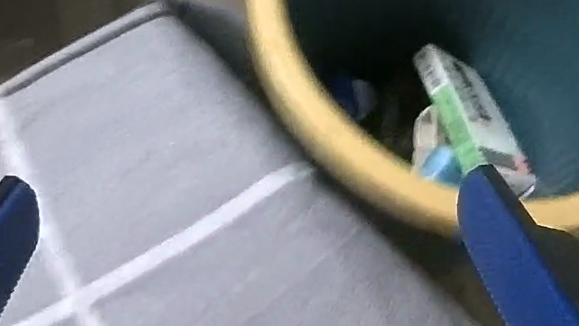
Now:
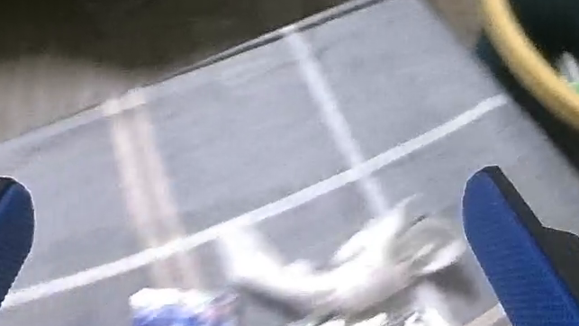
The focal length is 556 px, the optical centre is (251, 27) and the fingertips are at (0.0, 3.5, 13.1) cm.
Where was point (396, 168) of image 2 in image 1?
[127, 296]
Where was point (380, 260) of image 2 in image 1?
out of view
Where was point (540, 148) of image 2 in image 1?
[352, 246]
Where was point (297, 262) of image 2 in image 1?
out of view
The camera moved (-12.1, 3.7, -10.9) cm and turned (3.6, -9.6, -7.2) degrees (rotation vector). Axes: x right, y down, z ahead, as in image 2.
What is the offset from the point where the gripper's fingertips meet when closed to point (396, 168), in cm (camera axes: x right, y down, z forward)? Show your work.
Match in image 1: (127, 296)
Lens distortion: too large to triangulate
Depth by eye ≈ 32.1 cm
Right of the camera ≈ 8.8 cm
Down from the camera ≈ 8.5 cm
From the fingertips = (right, down, depth) − fingertips = (8.8, 8.5, 32.1) − (0.0, 3.5, 13.1) = (8.8, 5.0, 19.0) cm
Is that point where the fingertips would close? no
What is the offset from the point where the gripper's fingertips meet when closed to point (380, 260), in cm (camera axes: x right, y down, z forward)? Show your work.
Match in image 1: out of view, so can't triangulate
Depth by eye ≈ 25.7 cm
Right of the camera ≈ 6.5 cm
Down from the camera ≈ 11.7 cm
From the fingertips = (right, down, depth) − fingertips = (6.5, 11.7, 25.7) − (0.0, 3.5, 13.1) = (6.5, 8.2, 12.6) cm
Is that point where the fingertips would close? no
